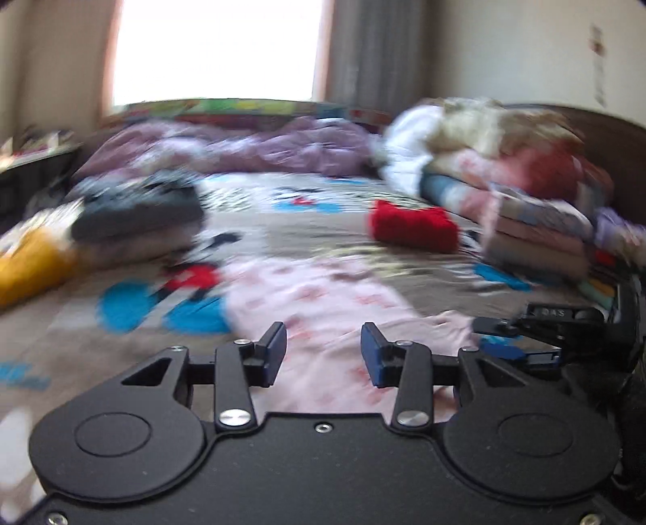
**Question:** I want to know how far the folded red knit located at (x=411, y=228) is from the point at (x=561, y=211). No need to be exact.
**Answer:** Roughly 32 cm

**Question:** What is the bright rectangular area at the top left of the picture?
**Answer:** A window

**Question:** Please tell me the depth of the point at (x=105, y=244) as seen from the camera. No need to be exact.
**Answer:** Roughly 38 cm

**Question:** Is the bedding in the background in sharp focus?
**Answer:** No, the bedding in the background looks soft and blurry.

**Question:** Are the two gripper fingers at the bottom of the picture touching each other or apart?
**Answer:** Apart

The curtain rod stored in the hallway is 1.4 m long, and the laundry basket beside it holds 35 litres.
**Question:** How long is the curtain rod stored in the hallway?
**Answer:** 1.4 m

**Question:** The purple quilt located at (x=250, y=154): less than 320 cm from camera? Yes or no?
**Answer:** Yes

